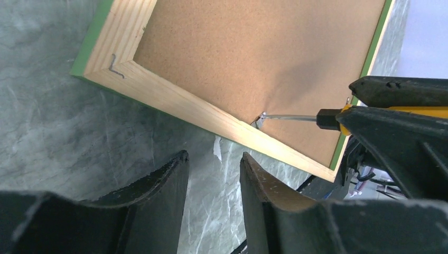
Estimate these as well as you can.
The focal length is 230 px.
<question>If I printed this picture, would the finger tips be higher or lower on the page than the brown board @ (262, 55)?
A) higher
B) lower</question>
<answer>B</answer>
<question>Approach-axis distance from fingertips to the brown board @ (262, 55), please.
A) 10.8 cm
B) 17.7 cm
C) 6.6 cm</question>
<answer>C</answer>
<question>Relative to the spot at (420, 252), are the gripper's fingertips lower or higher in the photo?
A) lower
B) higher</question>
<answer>B</answer>
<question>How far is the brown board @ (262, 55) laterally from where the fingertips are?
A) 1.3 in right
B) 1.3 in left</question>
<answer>A</answer>
